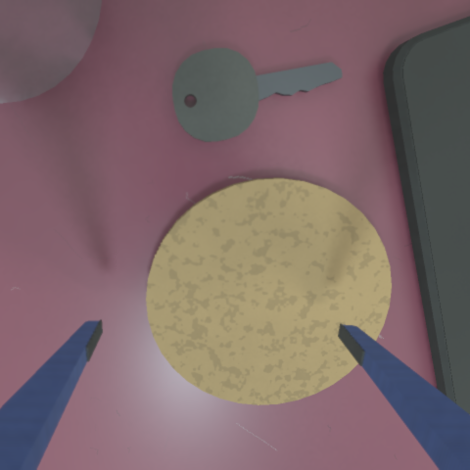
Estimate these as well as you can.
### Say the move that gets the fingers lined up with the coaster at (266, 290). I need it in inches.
0.7in right / 0.2in up

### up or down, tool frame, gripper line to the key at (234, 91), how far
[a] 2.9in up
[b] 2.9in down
[a] 2.9in up

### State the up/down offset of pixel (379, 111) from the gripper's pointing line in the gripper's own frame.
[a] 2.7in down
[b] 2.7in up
[b] 2.7in up

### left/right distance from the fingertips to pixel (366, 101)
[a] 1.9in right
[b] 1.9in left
[a] 1.9in right

